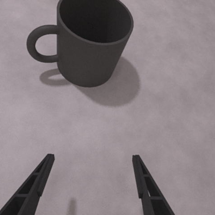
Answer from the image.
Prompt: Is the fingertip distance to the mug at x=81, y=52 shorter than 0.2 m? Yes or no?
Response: yes

